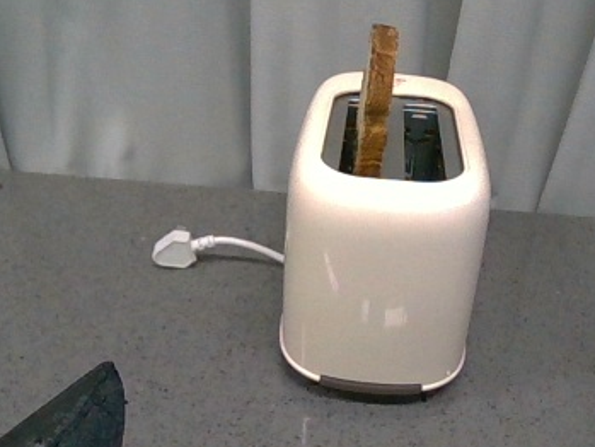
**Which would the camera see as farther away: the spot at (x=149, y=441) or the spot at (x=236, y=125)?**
spot at (x=236, y=125)

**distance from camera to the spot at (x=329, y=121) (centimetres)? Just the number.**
47.3

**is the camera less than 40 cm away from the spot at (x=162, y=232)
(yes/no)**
no

